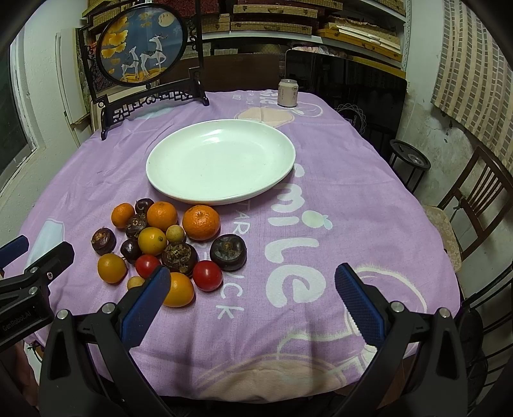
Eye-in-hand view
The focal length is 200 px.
> Relative to the white plate @ (212,162), where is the dark fruit @ (228,252) along the camera's left/right, up/down and forward/back axes?
[A] 4.6 cm to the right; 12.7 cm up; 13.3 cm back
[B] 4.6 cm to the left; 12.7 cm up; 13.3 cm back
[C] 4.6 cm to the left; 12.7 cm down; 13.3 cm back
[D] 4.6 cm to the right; 12.7 cm down; 13.3 cm back
[D]
> Is the width of the orange fruit @ (200,222) larger than 6 cm?
[A] No
[B] Yes
[A]
> In camera depth, does carrying the white plate @ (212,162) to the orange fruit @ (200,222) take it farther from the lens or closer to the lens?
[A] farther
[B] closer
[B]
